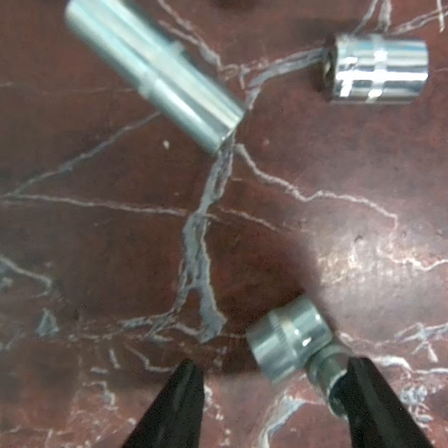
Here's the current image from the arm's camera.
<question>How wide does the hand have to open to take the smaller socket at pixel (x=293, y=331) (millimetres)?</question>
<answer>Roughly 24 millimetres.</answer>
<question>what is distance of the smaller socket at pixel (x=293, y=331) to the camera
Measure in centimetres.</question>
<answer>Roughly 10.3 centimetres.</answer>
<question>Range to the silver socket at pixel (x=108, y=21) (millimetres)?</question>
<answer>Roughly 82 millimetres.</answer>
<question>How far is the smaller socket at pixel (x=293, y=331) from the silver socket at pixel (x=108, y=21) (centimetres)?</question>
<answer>Roughly 9.4 centimetres.</answer>
